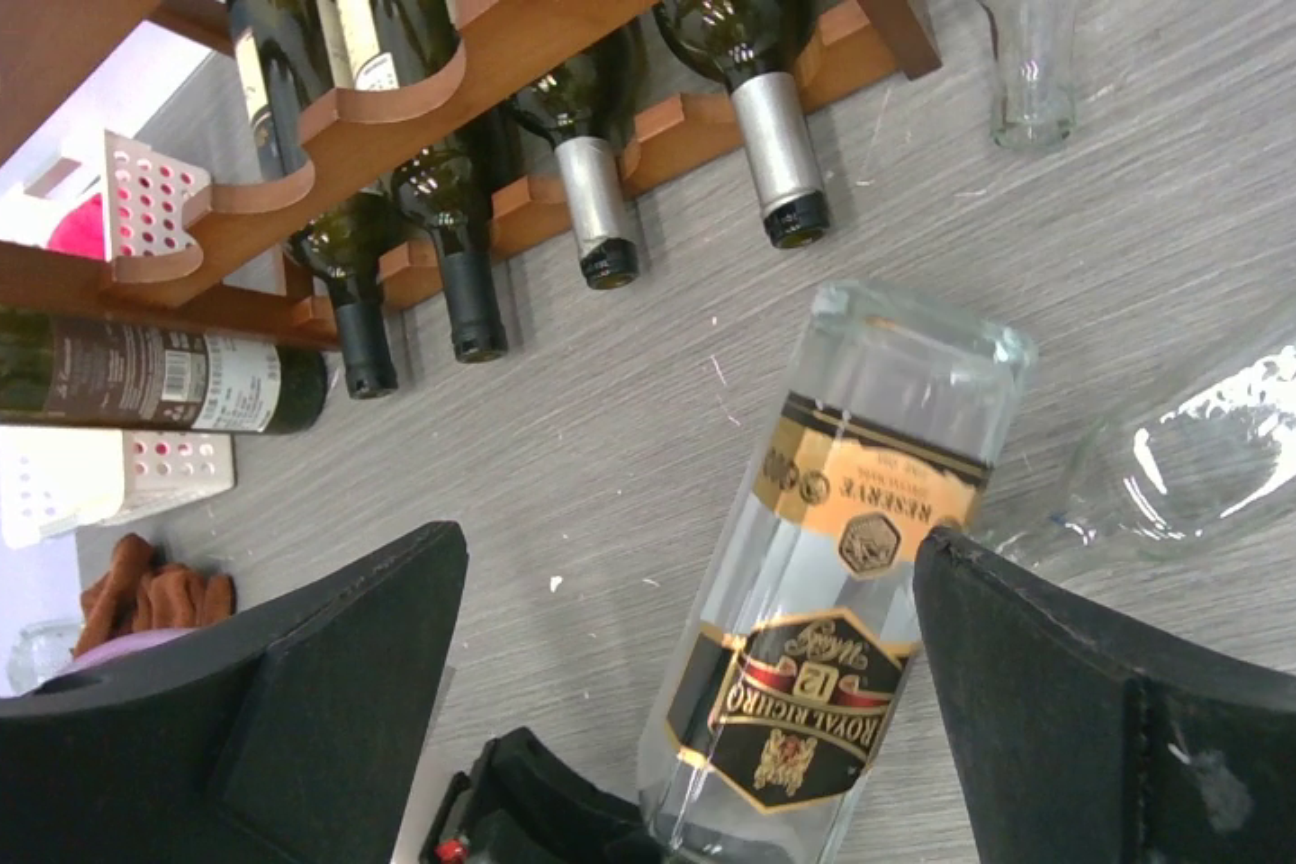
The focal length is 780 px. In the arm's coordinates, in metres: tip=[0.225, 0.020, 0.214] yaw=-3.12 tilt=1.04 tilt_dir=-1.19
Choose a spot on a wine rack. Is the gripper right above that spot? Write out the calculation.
Wine rack: pixel (47, 40)
Going straight down, the gripper lands at: (859, 519)
Error right in the image ≈ -0.213 m
Error up in the image ≈ 0.151 m
Image right, in the arm's axes = (cos(yaw), sin(yaw)) = (cos(-3.12), sin(-3.12)) = (-1.000, -0.022)
Image up, in the arm's axes = (-sin(yaw), cos(yaw)) = (0.022, -1.000)
Move = error right × image right + error up × image up = -0.213 × (-1.000, -0.022) + 0.151 × (0.022, -1.000) = (0.216, -0.146) m
Goal = tip + move = (0.225, 0.020) + (0.216, -0.146) = (0.441, -0.126) m
Distance to move = √(0.216² + (-0.146)²) = 0.261 m
Lined up (within 0.02 m)? 0.261 ≥ 0.02, so no
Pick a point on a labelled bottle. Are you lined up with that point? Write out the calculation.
Labelled bottle: pixel (42, 369)
Going straight down, the gripper lands at: (859, 519)
Error right in the image ≈ -0.425 m
Error up in the image ≈ 0.075 m
Image right, in the arm's axes = (cos(yaw), sin(yaw)) = (cos(-3.12), sin(-3.12)) = (-1.000, -0.022)
Image up, in the arm's axes = (-sin(yaw), cos(yaw)) = (0.022, -1.000)
Move = error right × image right + error up × image up = -0.425 × (-1.000, -0.022) + 0.075 × (0.022, -1.000) = (0.427, -0.066) m
Goal = tip + move = (0.225, 0.020) + (0.427, -0.066) = (0.652, -0.046) m
Distance to move = √(0.427² + (-0.066)²) = 0.432 m
Lined up (within 0.02 m)? 0.432 ≥ 0.02, so no
